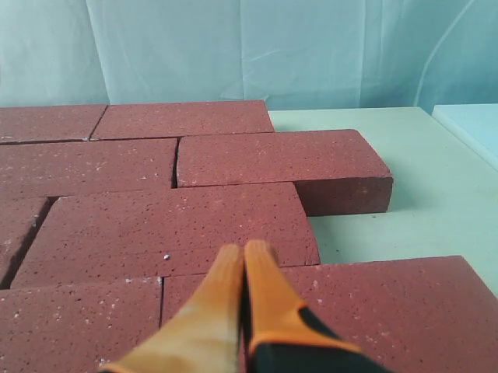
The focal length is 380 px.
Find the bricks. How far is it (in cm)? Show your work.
Location: (171, 221)
Edge pixels: (33, 242), (307, 221)
Span in pixels = sqrt((307 - 33)^2 + (242 - 221)^2) = 275 px
Physical span: about 23.6 cm
Distance from the camera = focal length * physical span / span in pixels = 380 * 23.6 / 275 = 32.6 cm
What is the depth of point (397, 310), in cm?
27.2
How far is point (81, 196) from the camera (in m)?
0.380
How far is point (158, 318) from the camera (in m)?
0.260
